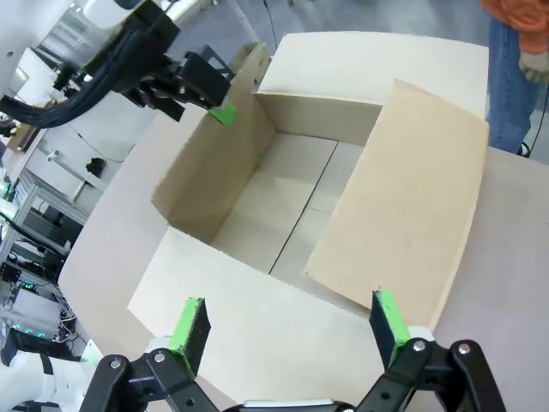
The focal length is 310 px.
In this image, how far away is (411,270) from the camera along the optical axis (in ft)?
0.791

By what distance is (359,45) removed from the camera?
1.280 ft

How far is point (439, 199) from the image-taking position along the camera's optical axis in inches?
10.08

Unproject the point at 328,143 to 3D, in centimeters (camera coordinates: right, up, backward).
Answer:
(8.5, 11.5, -48.7)

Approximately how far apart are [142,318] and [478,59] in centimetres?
54.6

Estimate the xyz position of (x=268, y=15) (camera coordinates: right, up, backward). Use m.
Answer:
(-0.060, 1.835, -2.437)

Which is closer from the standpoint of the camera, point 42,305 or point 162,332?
point 162,332

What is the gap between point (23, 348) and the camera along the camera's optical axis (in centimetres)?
131.0

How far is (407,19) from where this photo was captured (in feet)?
5.516

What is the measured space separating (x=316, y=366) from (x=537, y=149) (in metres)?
1.484

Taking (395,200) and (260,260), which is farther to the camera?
(260,260)

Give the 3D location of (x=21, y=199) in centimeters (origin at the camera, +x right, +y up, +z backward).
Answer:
(-153.2, 9.2, -141.3)

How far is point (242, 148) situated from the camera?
0.485 m

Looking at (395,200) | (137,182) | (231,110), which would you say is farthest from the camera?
(137,182)

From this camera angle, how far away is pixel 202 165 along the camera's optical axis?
43.2 centimetres

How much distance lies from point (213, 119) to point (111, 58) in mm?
226

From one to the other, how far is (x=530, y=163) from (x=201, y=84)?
1.441ft

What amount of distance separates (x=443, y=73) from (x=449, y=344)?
1.065 ft

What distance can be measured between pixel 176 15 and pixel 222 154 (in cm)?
123.9

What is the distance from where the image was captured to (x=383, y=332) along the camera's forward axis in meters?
0.118

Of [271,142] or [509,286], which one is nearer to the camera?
[509,286]

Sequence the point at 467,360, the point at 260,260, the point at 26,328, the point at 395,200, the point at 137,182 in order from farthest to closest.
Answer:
the point at 26,328 > the point at 137,182 > the point at 260,260 > the point at 395,200 > the point at 467,360

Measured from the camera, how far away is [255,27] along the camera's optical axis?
2.434 m
